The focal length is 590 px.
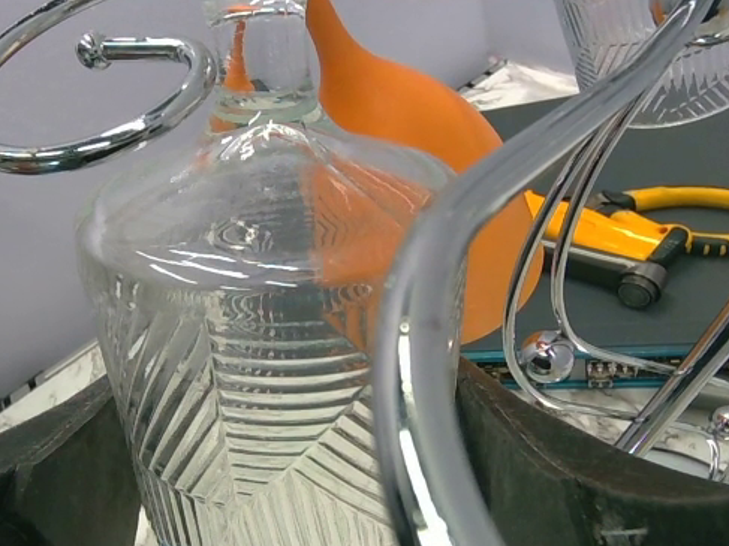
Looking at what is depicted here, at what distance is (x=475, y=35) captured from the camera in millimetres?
741

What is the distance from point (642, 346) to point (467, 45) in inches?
19.86

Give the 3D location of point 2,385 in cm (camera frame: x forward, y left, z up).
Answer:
(59.0, 38.4, -11.9)

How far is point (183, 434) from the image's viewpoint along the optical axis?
0.281ft

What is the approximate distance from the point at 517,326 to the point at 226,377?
1.107 feet

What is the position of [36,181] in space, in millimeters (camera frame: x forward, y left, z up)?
(521, 301, 84)

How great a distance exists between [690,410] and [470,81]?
53.0cm

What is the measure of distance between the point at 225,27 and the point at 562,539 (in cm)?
8.2

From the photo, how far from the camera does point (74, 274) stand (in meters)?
0.579

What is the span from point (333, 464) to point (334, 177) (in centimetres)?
4.3

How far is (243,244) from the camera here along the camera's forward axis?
0.250 ft

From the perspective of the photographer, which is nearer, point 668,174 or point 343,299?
point 343,299

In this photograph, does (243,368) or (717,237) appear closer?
(243,368)

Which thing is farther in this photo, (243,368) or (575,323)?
(575,323)

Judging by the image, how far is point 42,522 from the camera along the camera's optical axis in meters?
0.082

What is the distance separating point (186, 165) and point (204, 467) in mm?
46

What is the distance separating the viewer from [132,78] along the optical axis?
531mm

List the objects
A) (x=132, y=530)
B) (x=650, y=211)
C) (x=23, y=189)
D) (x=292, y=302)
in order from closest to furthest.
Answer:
1. (x=292, y=302)
2. (x=132, y=530)
3. (x=650, y=211)
4. (x=23, y=189)

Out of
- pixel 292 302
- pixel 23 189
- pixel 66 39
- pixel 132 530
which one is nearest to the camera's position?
pixel 292 302

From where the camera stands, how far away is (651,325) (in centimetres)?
36.6

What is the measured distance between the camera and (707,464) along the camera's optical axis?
1.121ft

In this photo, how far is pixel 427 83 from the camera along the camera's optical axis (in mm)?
188

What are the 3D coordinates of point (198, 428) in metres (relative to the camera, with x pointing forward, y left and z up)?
(0.084, 0.024, -0.023)
